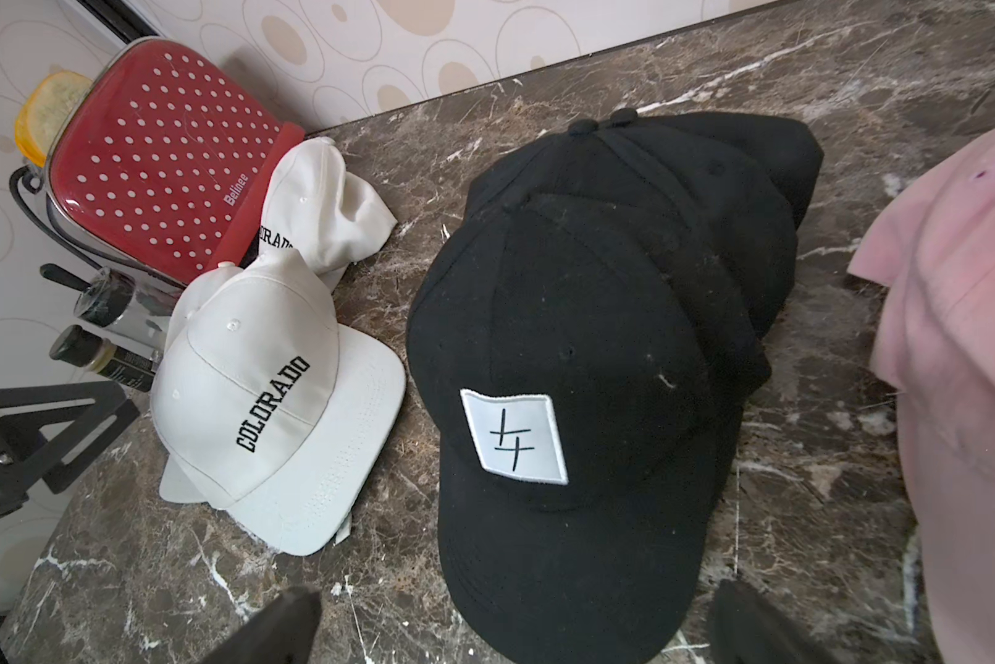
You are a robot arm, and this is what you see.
pre-approach gripper alignment for the black cap at 589,318: 1.1 inches right / 1.2 inches up
forward reach from the fingertips to the black brim at 569,585: 3.2 inches
the black brim at 569,585 left-right offset from the jaws: 1.0 inches right
the black cap at 589,318 offset from the gripper tips along pointing direction: 3.8 inches
